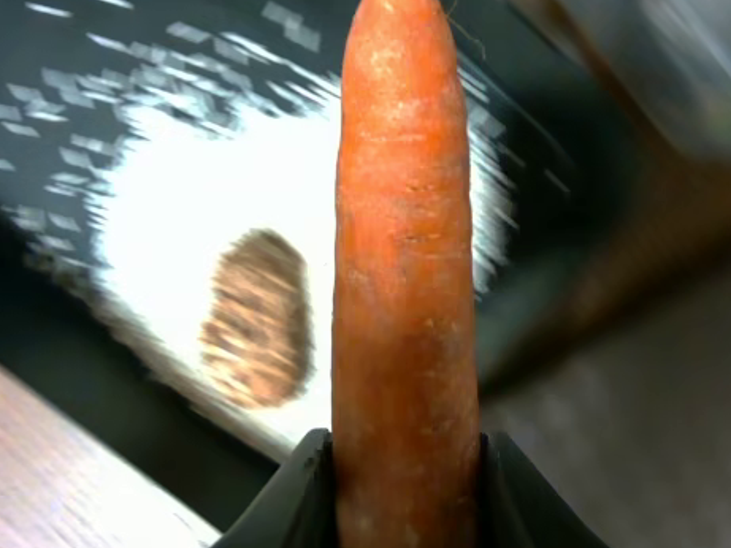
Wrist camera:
Guess how far the surface at <509, 325> is from the lens. Roughly is fine.
=> 20 cm
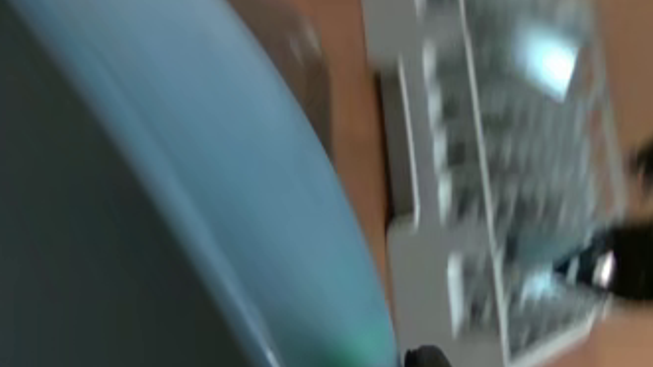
Guess how far the surface at <608, 152> is from the lens. Roughly is fine.
=> 90 cm
